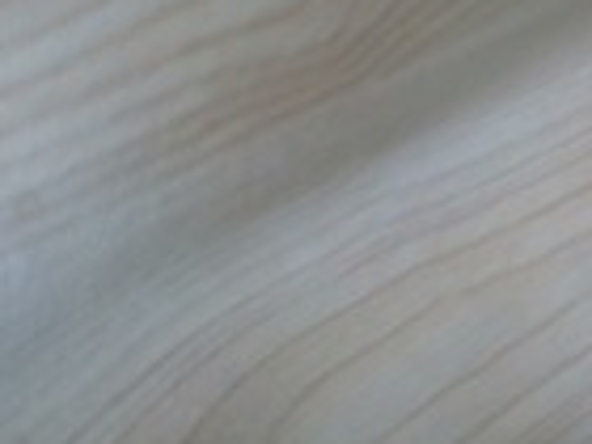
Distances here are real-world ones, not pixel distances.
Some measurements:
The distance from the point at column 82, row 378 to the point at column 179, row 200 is 3 centimeters.
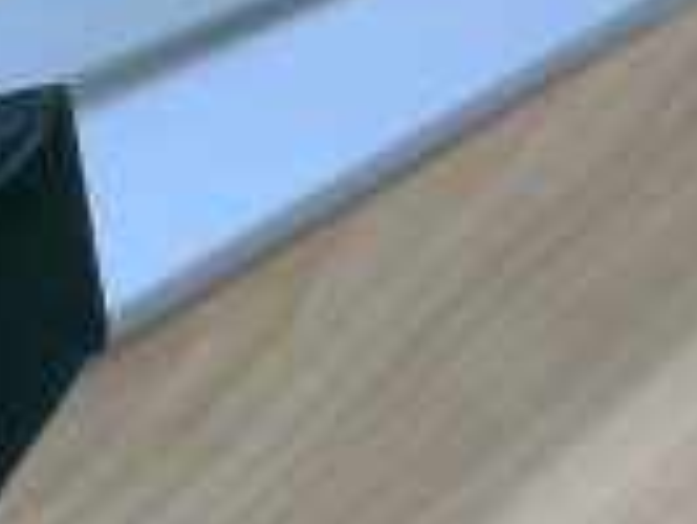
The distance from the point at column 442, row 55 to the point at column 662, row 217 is 9 centimeters.
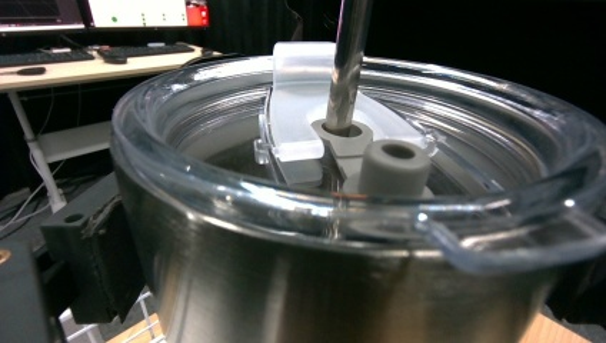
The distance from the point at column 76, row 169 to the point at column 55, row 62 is 70 centimeters.
